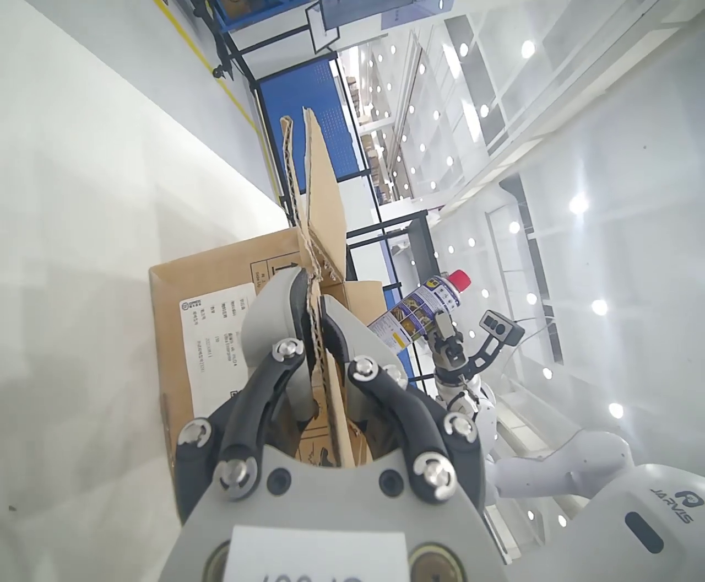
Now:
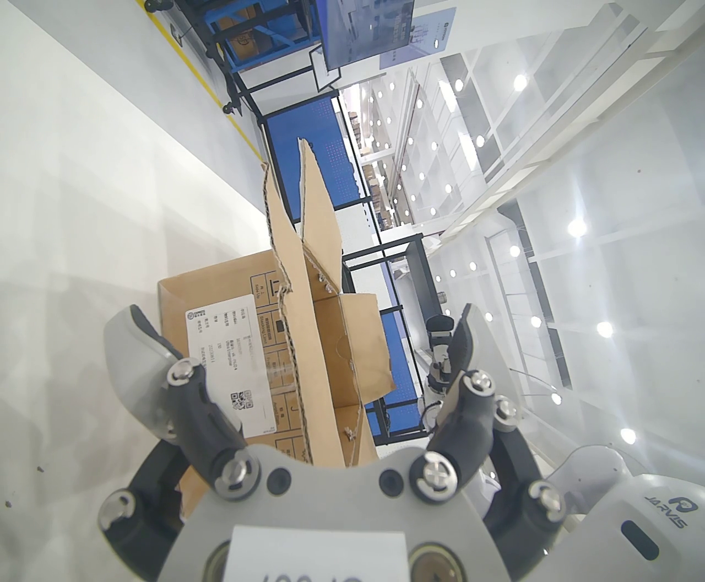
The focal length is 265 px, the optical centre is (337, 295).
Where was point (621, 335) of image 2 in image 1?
[614, 313]
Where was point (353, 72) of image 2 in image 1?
[352, 32]
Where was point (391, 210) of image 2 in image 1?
[390, 184]
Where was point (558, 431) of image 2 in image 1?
[547, 404]
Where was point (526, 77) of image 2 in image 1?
[534, 44]
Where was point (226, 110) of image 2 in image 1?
[216, 74]
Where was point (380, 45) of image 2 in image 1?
[381, 3]
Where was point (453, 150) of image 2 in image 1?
[456, 120]
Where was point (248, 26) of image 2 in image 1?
out of view
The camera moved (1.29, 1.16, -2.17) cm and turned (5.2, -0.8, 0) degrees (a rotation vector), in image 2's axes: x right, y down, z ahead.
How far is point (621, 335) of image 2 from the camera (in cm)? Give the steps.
Match in image 1: (614, 313)
Lens distortion: too large to triangulate
Depth by eye ~ 348.0 cm
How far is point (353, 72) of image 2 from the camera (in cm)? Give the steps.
Match in image 1: (352, 32)
Lens distortion: too large to triangulate
Depth by eye ~ 296.0 cm
